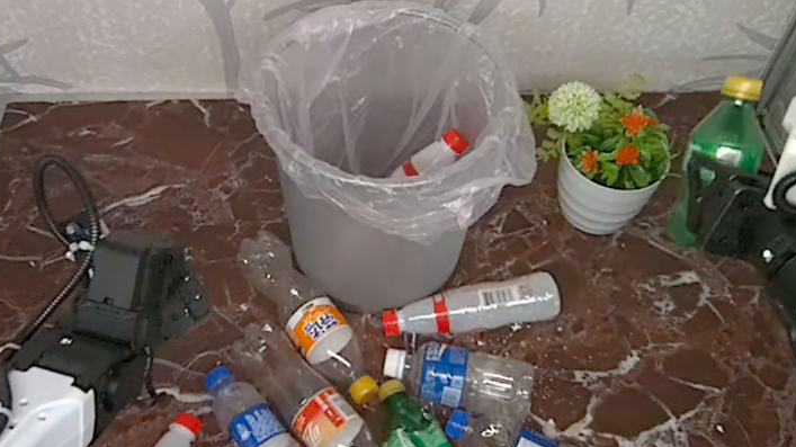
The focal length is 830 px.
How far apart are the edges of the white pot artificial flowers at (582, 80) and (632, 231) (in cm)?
20.5
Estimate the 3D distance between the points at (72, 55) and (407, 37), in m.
0.53
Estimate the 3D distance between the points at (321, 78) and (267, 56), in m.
0.09
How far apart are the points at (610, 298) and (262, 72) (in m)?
0.51
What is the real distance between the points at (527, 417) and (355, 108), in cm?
41.1
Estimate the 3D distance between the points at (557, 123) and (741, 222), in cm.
38.3
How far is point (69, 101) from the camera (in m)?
1.24
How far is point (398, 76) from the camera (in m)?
0.98
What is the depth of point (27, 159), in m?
1.17
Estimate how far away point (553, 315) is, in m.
0.97
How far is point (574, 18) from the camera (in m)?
1.18
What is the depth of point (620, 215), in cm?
104.6
